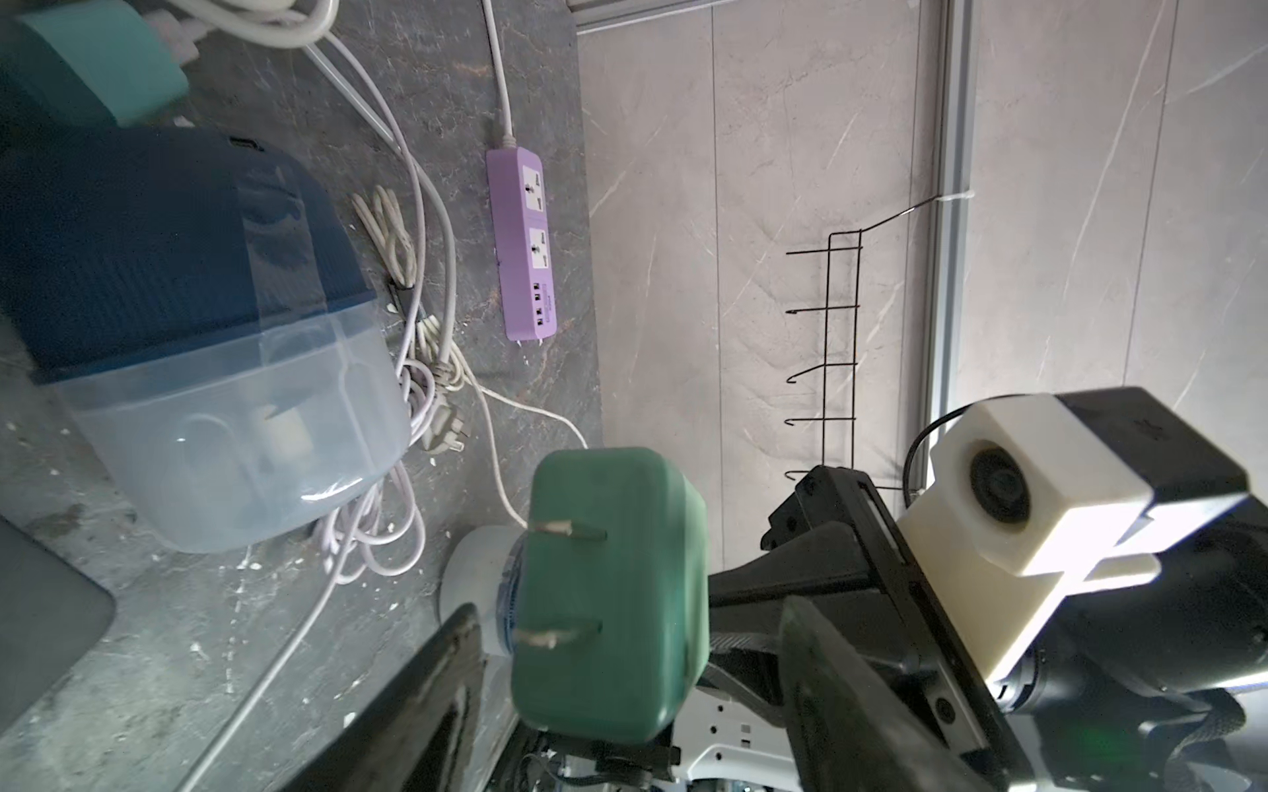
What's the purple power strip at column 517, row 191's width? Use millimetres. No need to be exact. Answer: The purple power strip at column 517, row 191: about 50 millimeters.
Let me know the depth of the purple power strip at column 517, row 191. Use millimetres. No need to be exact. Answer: Estimated at 385 millimeters.
